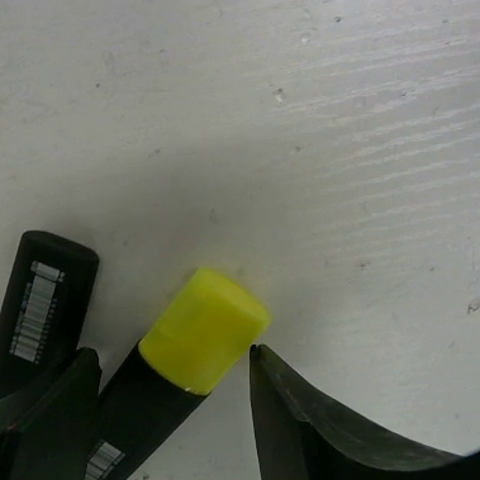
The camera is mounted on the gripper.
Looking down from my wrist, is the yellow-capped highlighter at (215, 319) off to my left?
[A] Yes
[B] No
[B]
